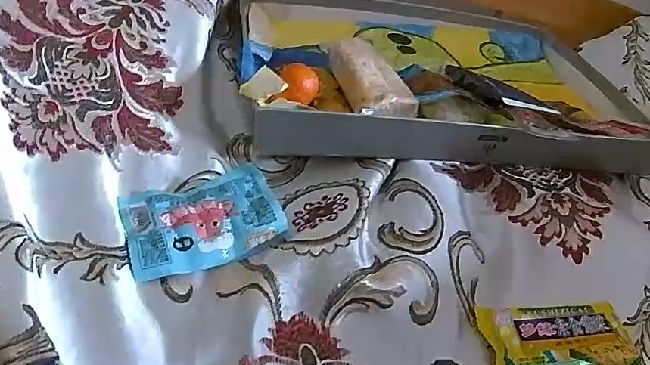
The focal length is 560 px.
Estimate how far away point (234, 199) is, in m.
0.327
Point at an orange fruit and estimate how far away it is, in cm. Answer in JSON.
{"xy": [301, 82], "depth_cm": 37.5}
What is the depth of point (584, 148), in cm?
37.0
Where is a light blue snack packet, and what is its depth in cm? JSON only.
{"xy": [203, 222], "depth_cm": 31.2}
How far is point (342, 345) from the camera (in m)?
0.285
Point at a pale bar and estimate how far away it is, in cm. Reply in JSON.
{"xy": [373, 75], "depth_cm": 39.1}
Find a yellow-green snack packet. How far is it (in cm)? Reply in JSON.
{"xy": [558, 343], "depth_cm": 28.4}
